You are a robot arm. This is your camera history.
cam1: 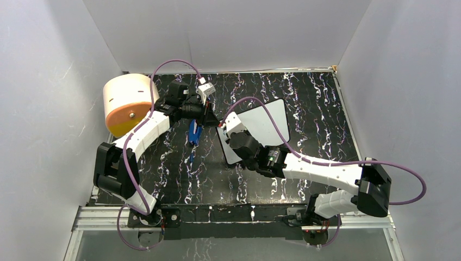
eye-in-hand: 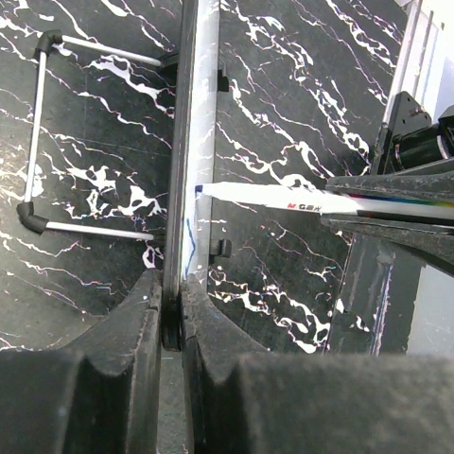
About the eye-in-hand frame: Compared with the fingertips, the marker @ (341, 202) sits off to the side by 2.9 inches right.
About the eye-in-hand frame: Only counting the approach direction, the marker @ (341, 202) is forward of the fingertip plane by 1.6 inches.
